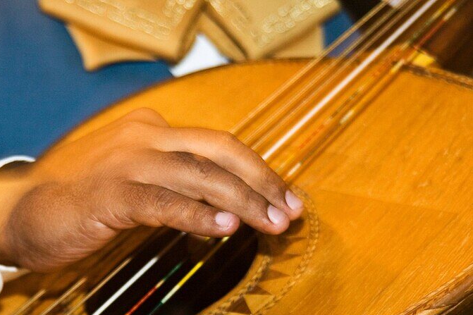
what is distance of the sound hole at x=186, y=295 to the camera
Use a full sentence.
Answer:
Along the camera's viewing axis, the sound hole at x=186, y=295 is 612 millimetres out.
